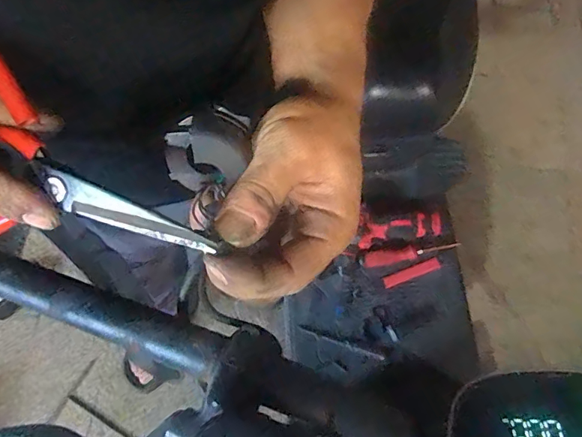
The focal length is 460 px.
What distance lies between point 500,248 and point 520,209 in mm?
134

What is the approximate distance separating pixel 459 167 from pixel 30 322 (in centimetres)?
107.8

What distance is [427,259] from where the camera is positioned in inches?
34.82

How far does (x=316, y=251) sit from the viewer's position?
21.7 cm

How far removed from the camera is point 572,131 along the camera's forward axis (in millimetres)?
1324

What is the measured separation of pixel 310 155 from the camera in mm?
217

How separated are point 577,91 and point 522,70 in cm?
17.9

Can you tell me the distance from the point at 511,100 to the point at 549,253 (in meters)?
0.496

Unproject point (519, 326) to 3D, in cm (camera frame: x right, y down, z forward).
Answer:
(59.0, 27.3, 120.0)

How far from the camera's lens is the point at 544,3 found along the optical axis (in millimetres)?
1473

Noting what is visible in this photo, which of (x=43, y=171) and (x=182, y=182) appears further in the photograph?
(x=182, y=182)

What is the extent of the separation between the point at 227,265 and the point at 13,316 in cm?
119.7

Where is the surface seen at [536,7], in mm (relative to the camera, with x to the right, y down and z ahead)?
(839, -720, 1485)

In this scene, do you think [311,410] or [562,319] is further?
[562,319]

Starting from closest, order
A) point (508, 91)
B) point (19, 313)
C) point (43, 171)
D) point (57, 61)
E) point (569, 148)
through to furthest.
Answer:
point (43, 171) < point (57, 61) < point (19, 313) < point (569, 148) < point (508, 91)

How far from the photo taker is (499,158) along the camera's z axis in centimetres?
133.0

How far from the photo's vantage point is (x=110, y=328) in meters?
0.236

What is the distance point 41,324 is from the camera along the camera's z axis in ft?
3.870

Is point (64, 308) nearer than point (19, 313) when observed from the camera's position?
Yes

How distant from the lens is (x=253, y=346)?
223 mm

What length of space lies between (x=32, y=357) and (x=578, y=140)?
157.3 centimetres

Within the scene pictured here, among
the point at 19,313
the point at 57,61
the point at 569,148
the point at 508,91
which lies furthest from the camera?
the point at 508,91

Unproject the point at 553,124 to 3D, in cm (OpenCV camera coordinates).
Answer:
(78.9, -28.7, 134.0)
